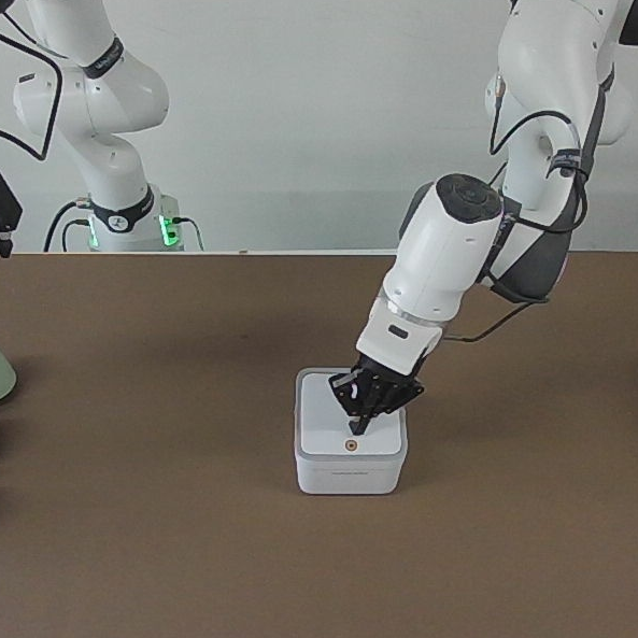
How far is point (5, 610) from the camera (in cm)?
84.7
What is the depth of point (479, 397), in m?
1.060
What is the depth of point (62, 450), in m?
0.986
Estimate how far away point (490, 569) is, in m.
0.895
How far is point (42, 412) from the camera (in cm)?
102.2
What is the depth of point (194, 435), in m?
1.006
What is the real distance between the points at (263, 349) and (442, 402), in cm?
31.0
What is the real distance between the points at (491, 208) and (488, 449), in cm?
46.7
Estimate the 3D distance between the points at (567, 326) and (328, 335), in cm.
41.3
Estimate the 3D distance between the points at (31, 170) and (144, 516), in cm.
129.6
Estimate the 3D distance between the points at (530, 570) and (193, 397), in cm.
56.2
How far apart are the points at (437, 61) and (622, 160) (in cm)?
63.1
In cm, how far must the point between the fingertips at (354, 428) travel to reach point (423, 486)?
16.1
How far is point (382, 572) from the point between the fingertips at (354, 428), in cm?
19.8
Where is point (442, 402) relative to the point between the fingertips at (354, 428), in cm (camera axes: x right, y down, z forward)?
14.6, -2.9, 17.2
